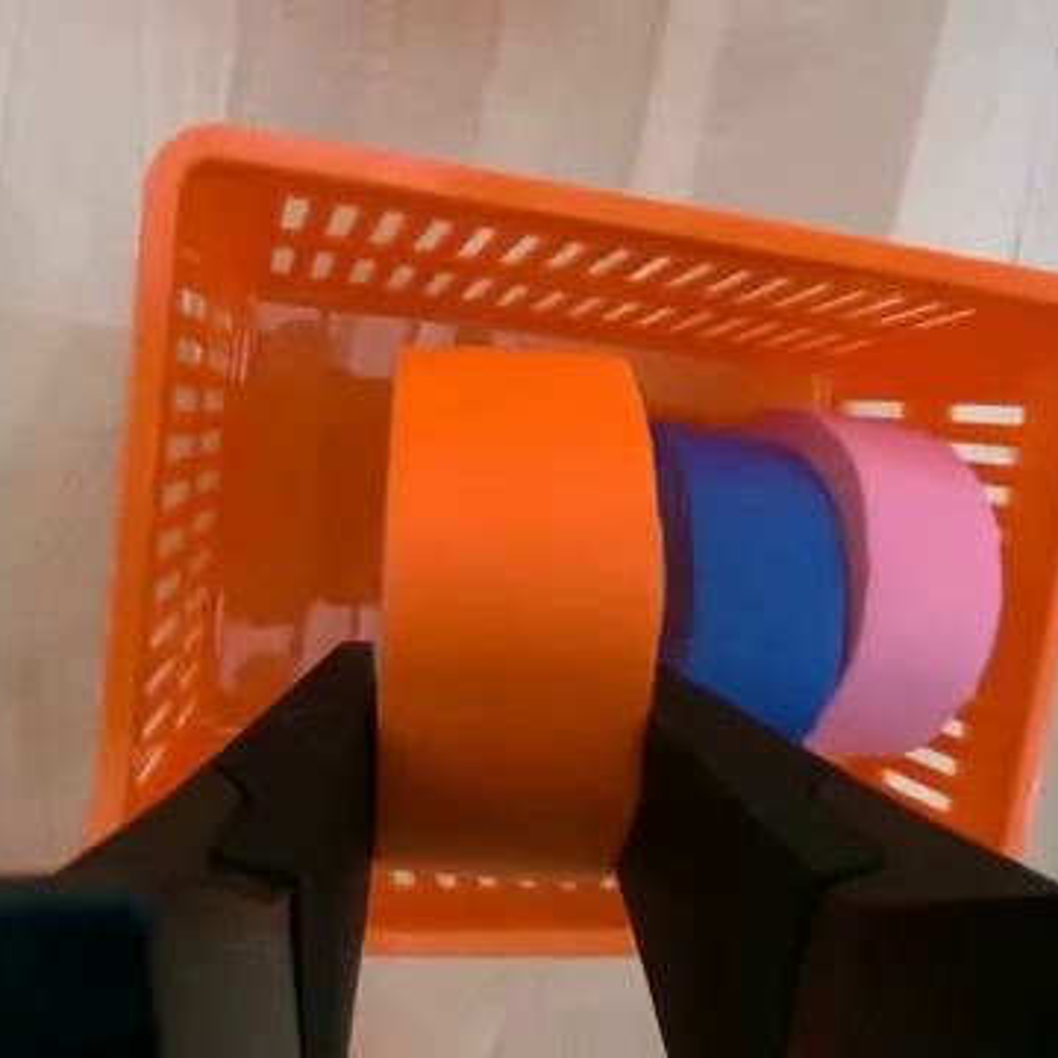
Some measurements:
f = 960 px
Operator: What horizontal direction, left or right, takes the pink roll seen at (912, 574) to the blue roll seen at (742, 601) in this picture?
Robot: Left
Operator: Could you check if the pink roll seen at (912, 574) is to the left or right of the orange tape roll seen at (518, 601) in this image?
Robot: Right
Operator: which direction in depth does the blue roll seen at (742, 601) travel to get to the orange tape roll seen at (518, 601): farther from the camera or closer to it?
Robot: Closer
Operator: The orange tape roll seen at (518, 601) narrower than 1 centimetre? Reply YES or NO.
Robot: NO
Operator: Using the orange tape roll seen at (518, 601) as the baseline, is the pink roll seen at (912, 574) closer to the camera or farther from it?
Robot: Farther
